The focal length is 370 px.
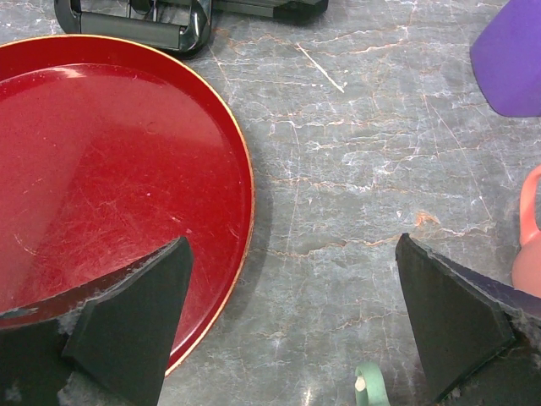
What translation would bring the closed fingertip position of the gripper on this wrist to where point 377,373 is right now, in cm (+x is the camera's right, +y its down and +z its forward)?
(5.2, 8.1, 5.7)

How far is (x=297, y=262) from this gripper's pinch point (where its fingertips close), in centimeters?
13.2

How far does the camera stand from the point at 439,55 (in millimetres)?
341

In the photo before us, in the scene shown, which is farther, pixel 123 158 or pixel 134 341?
pixel 123 158

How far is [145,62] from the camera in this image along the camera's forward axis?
1.061 ft

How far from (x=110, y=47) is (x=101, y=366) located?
31.0cm

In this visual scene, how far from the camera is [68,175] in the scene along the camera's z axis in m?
0.30

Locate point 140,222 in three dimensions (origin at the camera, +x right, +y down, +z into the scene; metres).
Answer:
(-0.099, 0.015, 0.288)

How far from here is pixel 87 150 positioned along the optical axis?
309 mm

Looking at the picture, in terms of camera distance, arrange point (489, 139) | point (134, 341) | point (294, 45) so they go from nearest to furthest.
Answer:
1. point (134, 341)
2. point (489, 139)
3. point (294, 45)

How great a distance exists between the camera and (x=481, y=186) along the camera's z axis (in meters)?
0.29

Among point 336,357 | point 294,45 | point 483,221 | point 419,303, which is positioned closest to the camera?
point 419,303

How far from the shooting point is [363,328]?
260 mm

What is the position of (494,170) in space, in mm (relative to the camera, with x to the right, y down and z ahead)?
(193, -28, 300)

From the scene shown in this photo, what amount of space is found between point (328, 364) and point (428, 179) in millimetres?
168

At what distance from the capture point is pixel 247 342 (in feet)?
0.85

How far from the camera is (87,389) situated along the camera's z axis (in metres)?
0.08

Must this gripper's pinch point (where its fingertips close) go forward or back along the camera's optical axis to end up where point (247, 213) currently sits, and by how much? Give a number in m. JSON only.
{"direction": "forward", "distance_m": 0.124}

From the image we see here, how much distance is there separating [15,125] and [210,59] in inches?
6.80

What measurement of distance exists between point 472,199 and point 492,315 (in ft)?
0.82

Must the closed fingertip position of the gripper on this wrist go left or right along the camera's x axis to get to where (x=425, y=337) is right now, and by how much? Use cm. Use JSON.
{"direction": "right", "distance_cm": 4.1}

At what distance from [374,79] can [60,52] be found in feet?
0.91

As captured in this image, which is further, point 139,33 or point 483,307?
point 139,33

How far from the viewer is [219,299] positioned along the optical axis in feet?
0.85

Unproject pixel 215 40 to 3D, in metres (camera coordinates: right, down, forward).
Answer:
(-0.052, -0.154, 0.350)

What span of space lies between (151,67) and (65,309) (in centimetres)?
28.9

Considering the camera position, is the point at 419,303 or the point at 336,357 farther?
the point at 336,357
